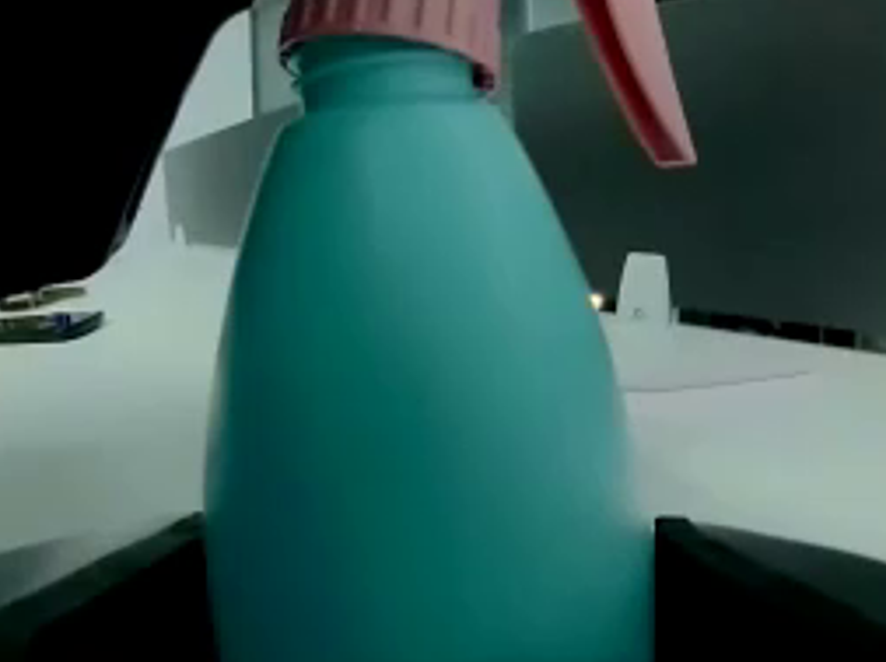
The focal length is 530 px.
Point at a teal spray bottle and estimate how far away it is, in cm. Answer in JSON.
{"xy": [425, 530], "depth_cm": 5.7}
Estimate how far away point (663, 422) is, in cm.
24.4
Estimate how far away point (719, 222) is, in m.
0.355
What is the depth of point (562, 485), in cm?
6.2
